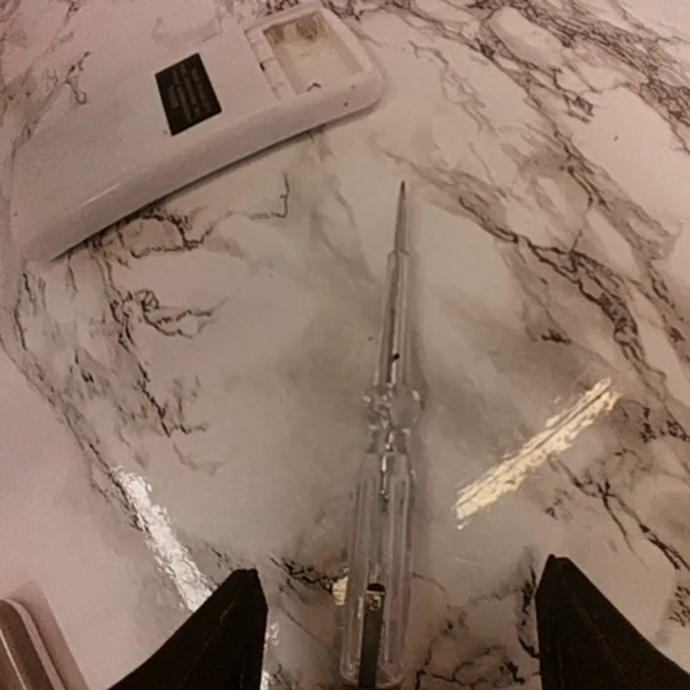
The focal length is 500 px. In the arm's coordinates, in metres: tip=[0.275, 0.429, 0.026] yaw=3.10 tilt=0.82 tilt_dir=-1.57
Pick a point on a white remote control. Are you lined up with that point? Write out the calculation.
White remote control: at (186, 115)
Going straight down, the gripper lands at: (402, 582)
Gap right in the picture ≈ -0.063 m
Gap up in the picture ≈ 0.127 m
Picture right, in the arm's axes = (cos(yaw), sin(yaw)) = (cos(3.10), sin(3.10)) = (-0.999, 0.042)
Picture up, in the arm's axes = (-sin(yaw), cos(yaw)) = (-0.042, -0.999)
Move = gap right × picture right + gap up × picture up = -0.063 × (-0.999, 0.042) + 0.127 × (-0.042, -0.999) = (0.058, -0.130) m
Goal = tip + move = (0.275, 0.429) + (0.058, -0.130) = (0.333, 0.299) m
Length of the move = √(0.058² + (-0.130)²) = 0.142 m
Lined up (within 0.02 m)? 0.142 ≥ 0.02, so no
